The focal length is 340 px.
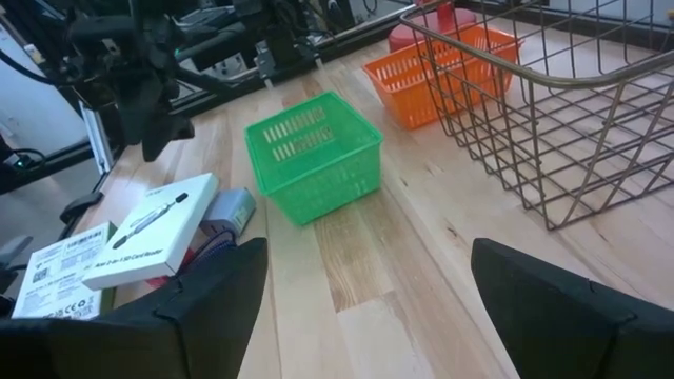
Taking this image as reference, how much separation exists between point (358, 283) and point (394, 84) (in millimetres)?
293

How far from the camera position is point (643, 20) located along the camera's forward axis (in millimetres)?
375

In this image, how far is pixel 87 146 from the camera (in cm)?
68.3

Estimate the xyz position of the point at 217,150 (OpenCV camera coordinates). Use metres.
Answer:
(-0.183, -0.064, 0.516)

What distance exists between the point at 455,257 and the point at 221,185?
30.1 centimetres

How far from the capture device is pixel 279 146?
1.302ft

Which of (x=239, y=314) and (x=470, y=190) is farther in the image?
(x=470, y=190)

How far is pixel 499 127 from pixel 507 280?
0.294 m

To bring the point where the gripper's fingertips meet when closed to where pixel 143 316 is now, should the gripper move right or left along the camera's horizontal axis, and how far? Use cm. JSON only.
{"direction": "left", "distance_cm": 4.4}

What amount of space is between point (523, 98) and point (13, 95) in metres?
3.682

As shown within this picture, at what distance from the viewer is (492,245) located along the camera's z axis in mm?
97

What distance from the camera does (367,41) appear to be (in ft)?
2.236

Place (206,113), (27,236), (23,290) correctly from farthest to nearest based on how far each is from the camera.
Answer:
(206,113), (27,236), (23,290)

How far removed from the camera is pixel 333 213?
0.320 meters

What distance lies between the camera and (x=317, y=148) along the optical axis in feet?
1.368

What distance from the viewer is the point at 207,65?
3.157ft

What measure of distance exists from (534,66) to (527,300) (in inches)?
16.82

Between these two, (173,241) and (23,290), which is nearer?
(173,241)

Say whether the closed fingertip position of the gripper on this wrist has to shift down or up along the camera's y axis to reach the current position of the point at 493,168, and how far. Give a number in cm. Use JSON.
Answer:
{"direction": "up", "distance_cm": 3.9}

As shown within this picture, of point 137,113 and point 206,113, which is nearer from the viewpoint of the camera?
point 137,113

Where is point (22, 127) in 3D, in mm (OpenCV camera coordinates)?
(-2589, -526, 2771)

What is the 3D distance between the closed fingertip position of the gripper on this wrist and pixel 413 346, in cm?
12.4

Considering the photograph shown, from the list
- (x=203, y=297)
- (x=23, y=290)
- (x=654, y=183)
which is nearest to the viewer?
(x=203, y=297)

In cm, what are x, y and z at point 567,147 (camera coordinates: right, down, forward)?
(19.6, -3.8, 29.0)

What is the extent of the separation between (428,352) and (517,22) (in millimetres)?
545

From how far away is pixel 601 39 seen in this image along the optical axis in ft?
1.357

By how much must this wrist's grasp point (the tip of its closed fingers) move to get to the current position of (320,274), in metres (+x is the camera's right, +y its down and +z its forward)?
(-0.024, 0.046, 0.159)
